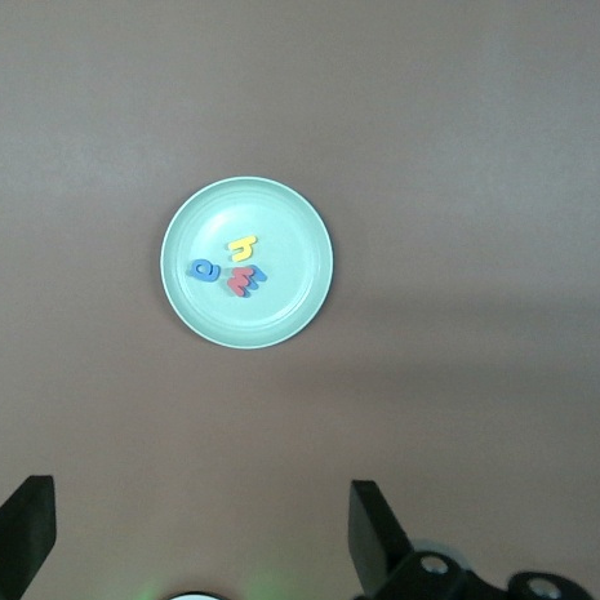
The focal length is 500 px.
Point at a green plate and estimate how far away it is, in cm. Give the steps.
Location: (254, 310)
Edge pixels: (160, 262), (332, 262)
Size in the image = 332 - 160 = 172 px
Actual size ≈ 19.9 cm
Depth = focal length × actual size / size in the image = 500 × 19.9 / 172 = 57.8 cm
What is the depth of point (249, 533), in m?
0.672
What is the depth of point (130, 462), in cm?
65.6
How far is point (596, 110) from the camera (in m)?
0.565
